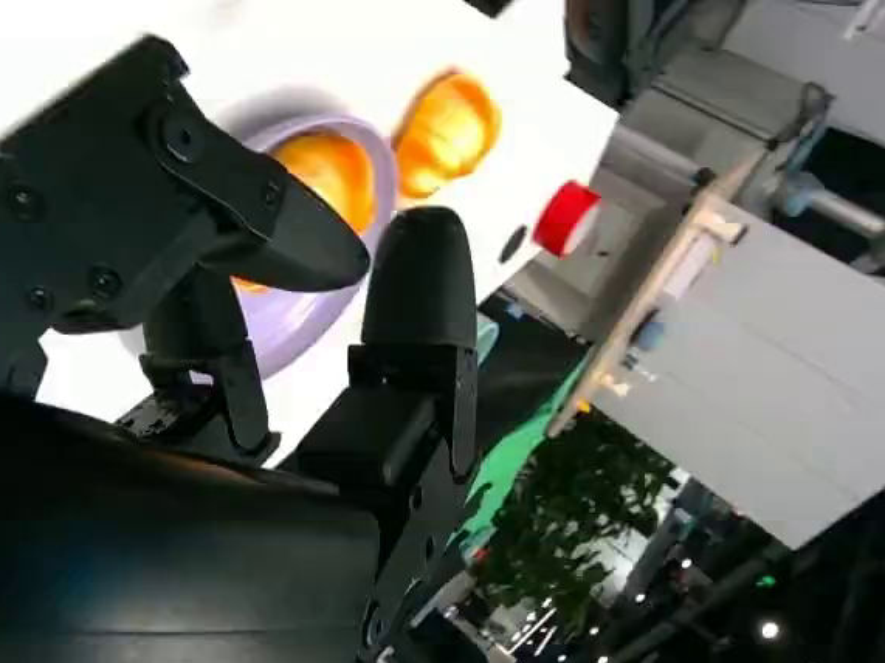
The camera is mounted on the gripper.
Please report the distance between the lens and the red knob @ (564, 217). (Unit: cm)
76.8 cm
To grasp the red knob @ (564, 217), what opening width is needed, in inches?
3.7 in
